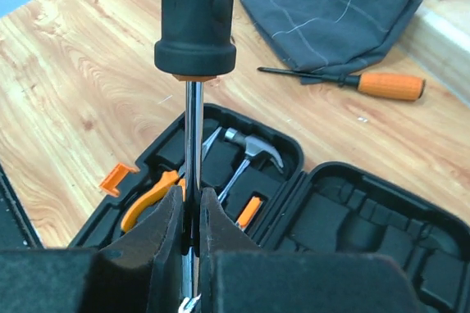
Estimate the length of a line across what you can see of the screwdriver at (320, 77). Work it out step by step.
Real size ≈ 18.5 cm
Edges: (258, 70), (423, 90)
Size in the image = √((423 − 258)² + (90 − 70)²) = 166 px
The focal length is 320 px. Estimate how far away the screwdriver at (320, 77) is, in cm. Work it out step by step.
Distance = focal length × real size ÷ size in the image = 320 × 18.5 ÷ 166 = 35.7 cm
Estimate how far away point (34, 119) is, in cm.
43.2
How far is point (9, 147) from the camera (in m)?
0.41
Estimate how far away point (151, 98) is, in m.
0.42
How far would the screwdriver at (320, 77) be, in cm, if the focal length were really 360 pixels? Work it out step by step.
Distance = focal length × real size ÷ size in the image = 360 × 18.5 ÷ 166 = 40.1 cm
